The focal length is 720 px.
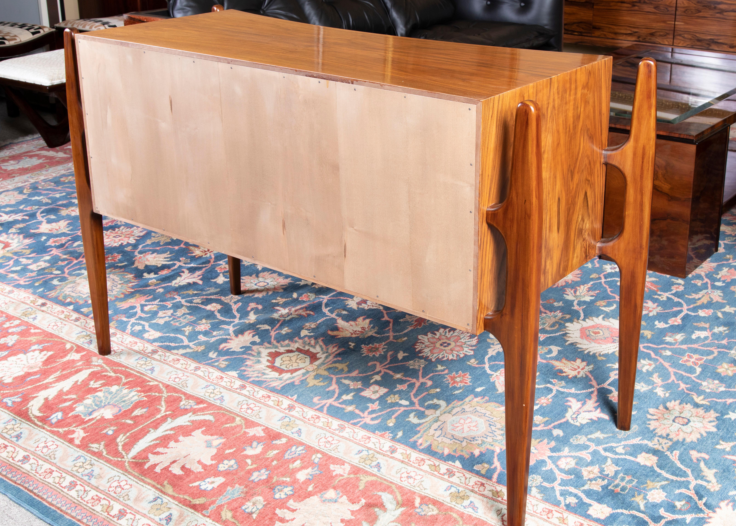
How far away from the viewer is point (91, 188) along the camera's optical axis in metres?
1.70

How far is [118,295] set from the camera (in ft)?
7.17

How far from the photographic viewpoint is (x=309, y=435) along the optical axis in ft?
5.06

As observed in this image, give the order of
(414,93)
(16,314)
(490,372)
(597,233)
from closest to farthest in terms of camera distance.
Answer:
1. (414,93)
2. (597,233)
3. (490,372)
4. (16,314)

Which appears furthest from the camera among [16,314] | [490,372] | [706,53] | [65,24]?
[65,24]

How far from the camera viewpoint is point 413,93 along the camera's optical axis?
1.07 metres

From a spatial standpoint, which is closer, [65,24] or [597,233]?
[597,233]

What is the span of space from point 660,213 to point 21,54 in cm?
339

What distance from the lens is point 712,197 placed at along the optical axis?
2277mm

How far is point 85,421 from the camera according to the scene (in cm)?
160

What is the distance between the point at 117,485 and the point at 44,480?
15 cm

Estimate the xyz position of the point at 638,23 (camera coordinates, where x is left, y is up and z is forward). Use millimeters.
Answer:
(-1755, 1556, 4702)

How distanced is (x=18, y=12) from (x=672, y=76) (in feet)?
13.8

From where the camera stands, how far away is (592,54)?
126cm

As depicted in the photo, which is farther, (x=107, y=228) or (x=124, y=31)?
(x=107, y=228)

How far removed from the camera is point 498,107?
1.03 m

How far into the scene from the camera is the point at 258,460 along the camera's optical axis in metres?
1.47

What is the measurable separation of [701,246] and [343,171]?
1525 millimetres

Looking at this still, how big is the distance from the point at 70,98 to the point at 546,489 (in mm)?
1305

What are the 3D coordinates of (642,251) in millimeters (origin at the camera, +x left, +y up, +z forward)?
(-525, 23, 1382)

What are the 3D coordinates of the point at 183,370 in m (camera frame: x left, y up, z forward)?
(0.46, -0.27, 1.79)

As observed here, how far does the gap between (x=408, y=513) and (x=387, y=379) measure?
45cm

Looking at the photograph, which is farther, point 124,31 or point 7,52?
point 7,52
